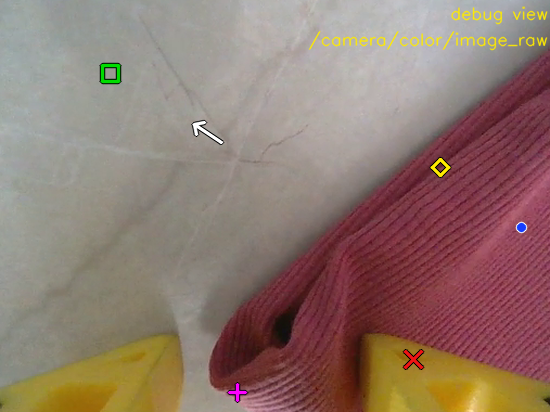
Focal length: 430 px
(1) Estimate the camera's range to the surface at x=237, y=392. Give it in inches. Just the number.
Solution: 3.2
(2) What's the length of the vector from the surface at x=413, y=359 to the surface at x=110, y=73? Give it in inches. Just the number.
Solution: 2.9
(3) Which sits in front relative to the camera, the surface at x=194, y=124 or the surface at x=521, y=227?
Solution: surface at x=194, y=124
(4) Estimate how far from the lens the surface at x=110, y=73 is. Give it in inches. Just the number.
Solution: 2.7
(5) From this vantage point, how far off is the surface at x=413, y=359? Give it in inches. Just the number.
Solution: 3.1
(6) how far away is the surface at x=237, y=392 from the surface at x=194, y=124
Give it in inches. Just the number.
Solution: 2.0
